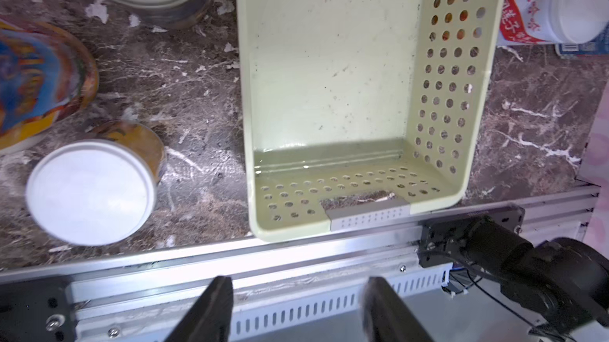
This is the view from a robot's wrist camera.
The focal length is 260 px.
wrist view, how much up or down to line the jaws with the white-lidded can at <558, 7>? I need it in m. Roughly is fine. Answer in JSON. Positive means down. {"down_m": -0.08}
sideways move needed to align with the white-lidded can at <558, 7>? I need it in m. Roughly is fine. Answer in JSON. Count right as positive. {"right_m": 0.22}
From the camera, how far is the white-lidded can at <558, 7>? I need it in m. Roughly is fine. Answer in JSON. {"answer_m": 0.22}
